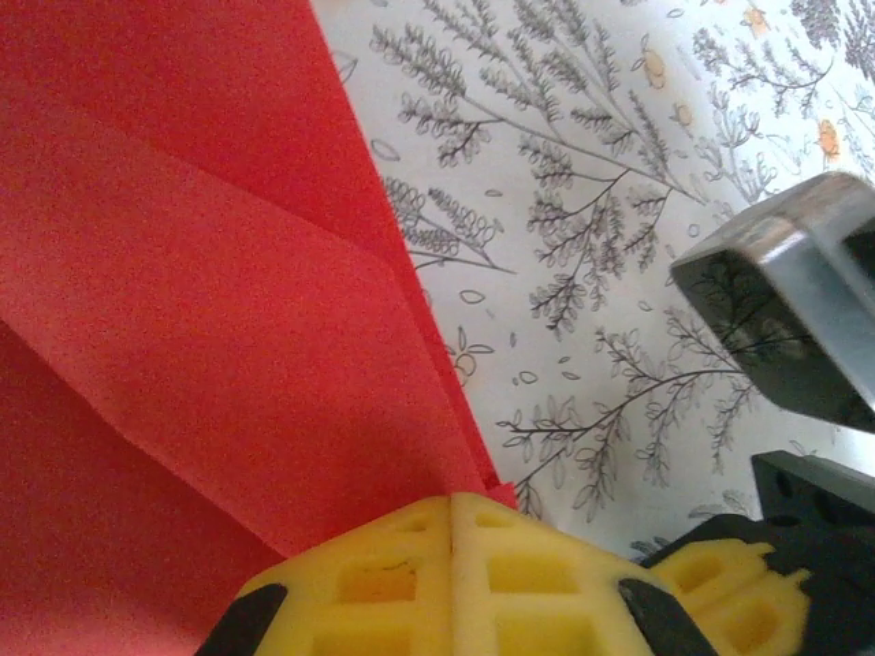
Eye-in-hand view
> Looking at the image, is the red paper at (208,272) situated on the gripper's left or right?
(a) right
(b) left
(b)
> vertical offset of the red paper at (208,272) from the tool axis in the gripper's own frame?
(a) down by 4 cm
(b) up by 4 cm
(b)
